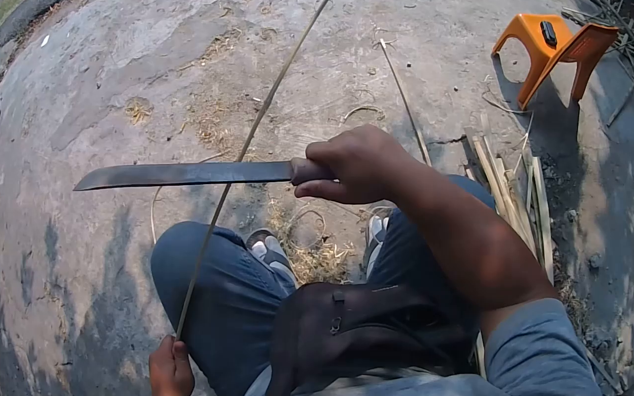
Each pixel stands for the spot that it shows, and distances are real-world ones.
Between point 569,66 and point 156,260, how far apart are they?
1.478 meters

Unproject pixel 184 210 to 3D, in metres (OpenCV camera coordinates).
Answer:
(-0.387, 0.041, 0.833)

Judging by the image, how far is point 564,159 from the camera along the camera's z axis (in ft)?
2.621

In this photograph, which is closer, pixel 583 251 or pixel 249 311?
pixel 249 311

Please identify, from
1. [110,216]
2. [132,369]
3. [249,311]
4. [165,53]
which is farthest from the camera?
[165,53]

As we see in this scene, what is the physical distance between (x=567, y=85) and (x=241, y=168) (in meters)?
1.240

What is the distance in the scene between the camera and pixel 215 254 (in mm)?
420

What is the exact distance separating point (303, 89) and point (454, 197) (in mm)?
731

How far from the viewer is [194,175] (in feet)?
1.071

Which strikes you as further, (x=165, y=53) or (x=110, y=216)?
(x=165, y=53)

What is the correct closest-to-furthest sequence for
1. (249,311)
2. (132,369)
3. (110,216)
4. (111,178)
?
1. (111,178)
2. (249,311)
3. (132,369)
4. (110,216)

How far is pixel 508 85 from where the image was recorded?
884 millimetres

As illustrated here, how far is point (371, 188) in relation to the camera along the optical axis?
34.1 cm

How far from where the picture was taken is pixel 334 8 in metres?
1.026

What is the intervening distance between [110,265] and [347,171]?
855 mm

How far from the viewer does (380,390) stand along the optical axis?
27.5 cm

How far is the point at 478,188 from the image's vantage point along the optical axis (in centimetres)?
40.0

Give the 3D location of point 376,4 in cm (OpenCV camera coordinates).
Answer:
(23.8, -77.2, 102.8)

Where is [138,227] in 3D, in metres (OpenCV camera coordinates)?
(-0.548, 0.098, 0.818)

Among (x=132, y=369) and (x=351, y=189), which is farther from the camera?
(x=132, y=369)

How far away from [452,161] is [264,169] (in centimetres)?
67.9

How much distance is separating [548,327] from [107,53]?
1656 millimetres

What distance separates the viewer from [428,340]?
0.293 metres
